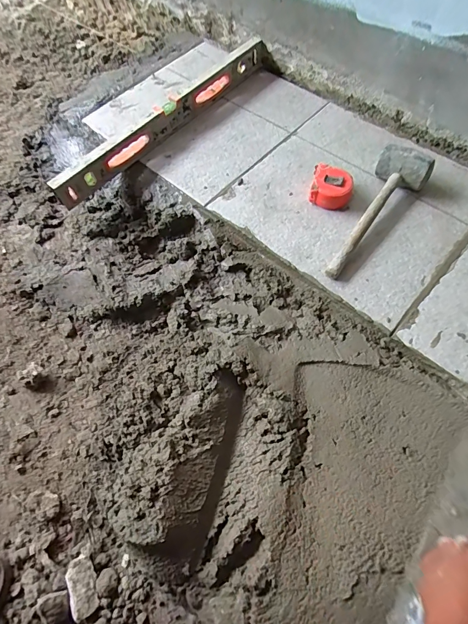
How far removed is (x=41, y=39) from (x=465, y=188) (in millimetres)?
1329

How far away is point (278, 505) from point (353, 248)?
1.352 feet

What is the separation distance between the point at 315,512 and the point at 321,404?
13.9 centimetres

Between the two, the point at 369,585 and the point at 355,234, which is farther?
the point at 355,234

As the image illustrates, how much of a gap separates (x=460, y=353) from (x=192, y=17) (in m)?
1.04

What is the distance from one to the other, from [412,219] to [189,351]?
0.46 metres

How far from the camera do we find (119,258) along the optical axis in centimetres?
71.8

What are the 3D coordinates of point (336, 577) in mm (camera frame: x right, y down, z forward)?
(121, 314, 424)

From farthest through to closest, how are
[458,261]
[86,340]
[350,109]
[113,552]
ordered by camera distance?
[350,109], [86,340], [458,261], [113,552]

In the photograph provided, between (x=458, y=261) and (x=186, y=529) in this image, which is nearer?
(x=186, y=529)

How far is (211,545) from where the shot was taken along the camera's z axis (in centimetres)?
46.6

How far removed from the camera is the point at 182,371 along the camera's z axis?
1.778 ft

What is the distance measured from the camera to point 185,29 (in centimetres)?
101.9

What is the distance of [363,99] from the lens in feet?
2.52

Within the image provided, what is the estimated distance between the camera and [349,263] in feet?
2.01

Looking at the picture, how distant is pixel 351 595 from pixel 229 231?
565 mm

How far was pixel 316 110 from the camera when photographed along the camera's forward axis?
2.666 feet

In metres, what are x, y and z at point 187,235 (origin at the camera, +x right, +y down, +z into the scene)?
(-0.094, -0.154, 0.725)

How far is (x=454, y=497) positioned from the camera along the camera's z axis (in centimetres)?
44.8

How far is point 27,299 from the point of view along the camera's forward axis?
69.8 cm

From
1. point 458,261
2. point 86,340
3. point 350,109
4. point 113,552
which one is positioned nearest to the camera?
point 113,552

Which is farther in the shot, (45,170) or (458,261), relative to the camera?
(45,170)

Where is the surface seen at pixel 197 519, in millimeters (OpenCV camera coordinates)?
(-47, 265, 460)
